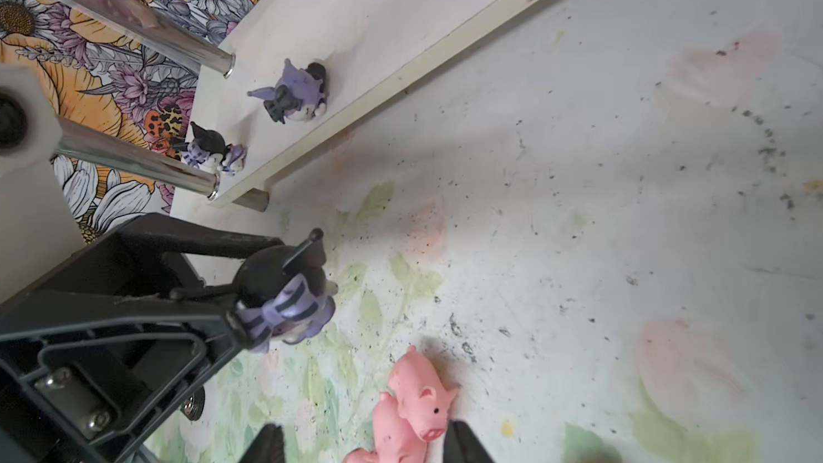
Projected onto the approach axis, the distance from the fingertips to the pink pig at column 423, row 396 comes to 0.09 m.
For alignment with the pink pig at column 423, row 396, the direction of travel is right.
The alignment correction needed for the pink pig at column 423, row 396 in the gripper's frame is 0.04 m right and 0.09 m down.
